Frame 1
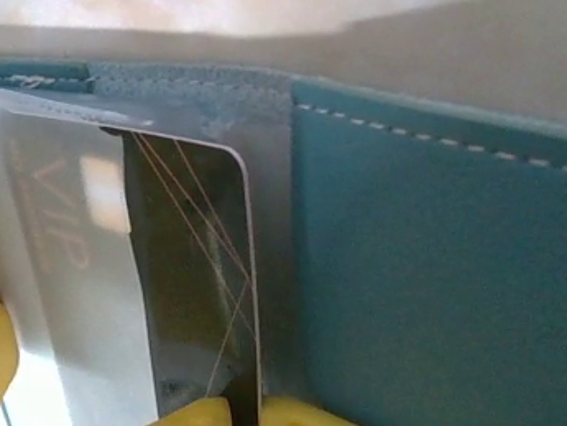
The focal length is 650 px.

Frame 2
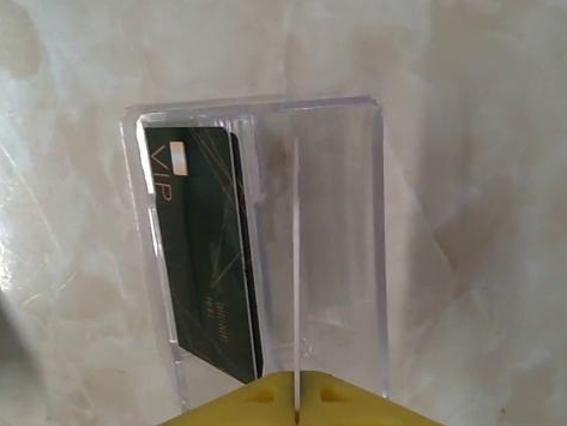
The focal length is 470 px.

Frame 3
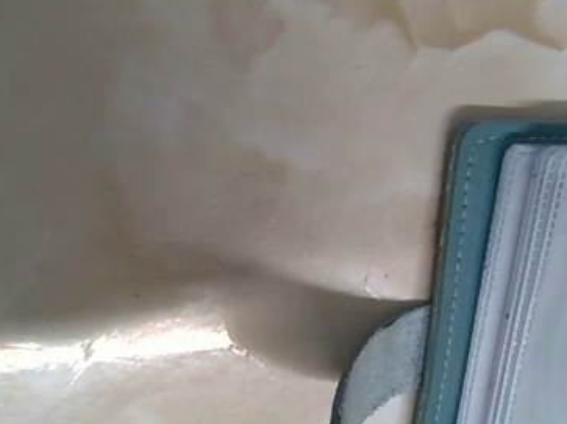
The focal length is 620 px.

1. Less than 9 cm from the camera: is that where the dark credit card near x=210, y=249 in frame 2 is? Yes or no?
no
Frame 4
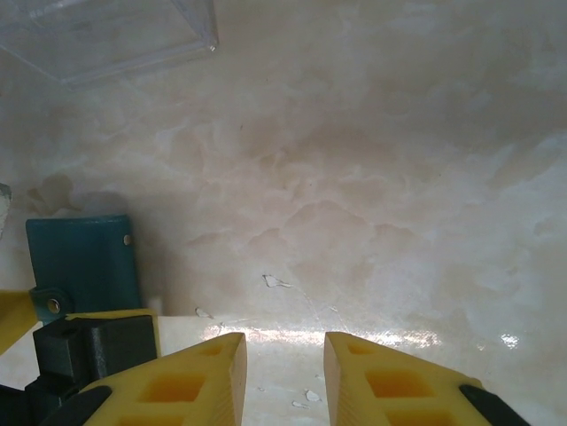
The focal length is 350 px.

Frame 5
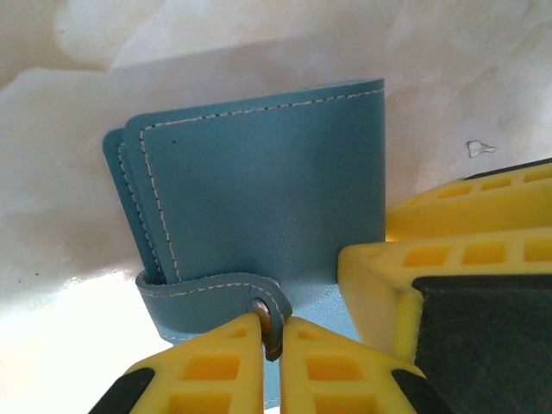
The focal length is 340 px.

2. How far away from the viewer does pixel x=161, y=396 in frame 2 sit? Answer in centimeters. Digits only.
20.8
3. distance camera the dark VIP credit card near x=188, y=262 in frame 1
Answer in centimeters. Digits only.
9.0
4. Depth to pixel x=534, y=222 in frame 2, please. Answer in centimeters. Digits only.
19.5
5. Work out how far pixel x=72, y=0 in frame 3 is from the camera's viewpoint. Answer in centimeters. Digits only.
10.0
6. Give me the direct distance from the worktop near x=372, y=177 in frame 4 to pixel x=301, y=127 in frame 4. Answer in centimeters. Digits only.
4.5
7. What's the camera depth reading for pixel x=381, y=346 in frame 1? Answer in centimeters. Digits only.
7.6
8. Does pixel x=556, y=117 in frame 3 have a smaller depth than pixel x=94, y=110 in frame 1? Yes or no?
no
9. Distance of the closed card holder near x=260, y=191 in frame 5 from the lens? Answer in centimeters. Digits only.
8.9
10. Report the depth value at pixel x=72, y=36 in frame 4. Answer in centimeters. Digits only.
21.0
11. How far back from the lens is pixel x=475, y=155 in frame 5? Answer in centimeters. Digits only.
13.8
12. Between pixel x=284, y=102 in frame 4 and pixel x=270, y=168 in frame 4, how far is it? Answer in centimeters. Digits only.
3.5
